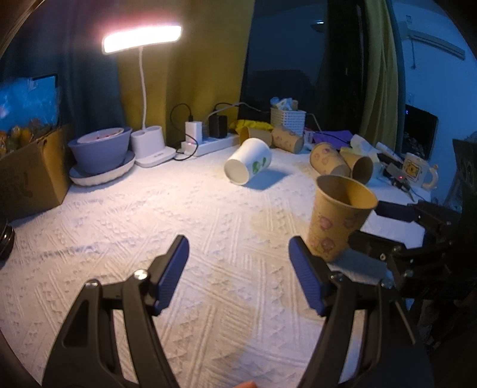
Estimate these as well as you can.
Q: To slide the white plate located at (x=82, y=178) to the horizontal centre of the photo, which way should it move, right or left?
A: right
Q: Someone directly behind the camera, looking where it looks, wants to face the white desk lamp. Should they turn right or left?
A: left
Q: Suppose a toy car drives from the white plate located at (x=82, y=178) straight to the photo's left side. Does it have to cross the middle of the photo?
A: no
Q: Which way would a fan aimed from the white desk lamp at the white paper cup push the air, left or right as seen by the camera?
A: right
